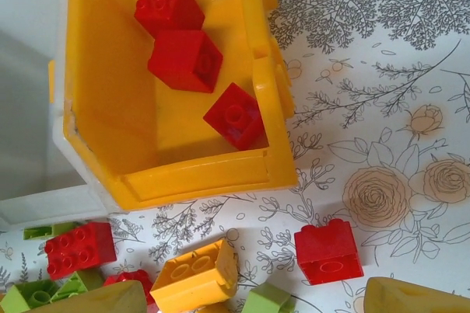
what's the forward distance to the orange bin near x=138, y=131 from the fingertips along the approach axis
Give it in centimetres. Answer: 14.3 centimetres
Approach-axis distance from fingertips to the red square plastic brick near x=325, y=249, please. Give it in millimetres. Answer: 59 millimetres
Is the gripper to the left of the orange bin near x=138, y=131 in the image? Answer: No
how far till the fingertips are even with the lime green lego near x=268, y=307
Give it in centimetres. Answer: 5.0 centimetres
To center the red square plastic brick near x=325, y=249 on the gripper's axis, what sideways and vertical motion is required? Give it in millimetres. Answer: Right by 38 millimetres / down by 30 millimetres
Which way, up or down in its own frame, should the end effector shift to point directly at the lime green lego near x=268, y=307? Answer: Down
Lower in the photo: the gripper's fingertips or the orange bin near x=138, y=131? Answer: The gripper's fingertips
